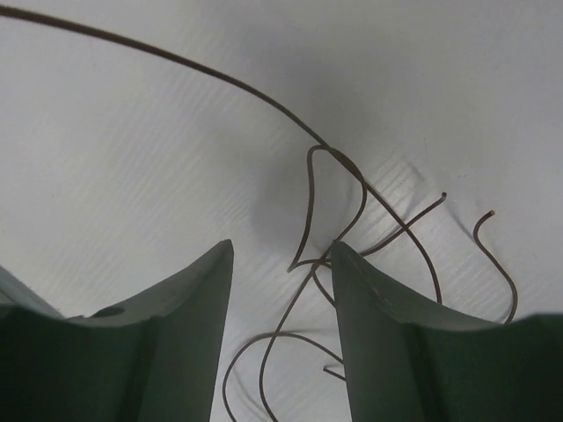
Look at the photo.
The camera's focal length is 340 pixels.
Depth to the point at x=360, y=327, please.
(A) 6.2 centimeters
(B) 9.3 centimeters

(B) 9.3 centimeters

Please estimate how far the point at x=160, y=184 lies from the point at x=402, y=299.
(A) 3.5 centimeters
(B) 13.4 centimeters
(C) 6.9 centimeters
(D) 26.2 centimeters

(B) 13.4 centimeters

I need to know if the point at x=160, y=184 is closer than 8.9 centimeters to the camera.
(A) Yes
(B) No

(B) No

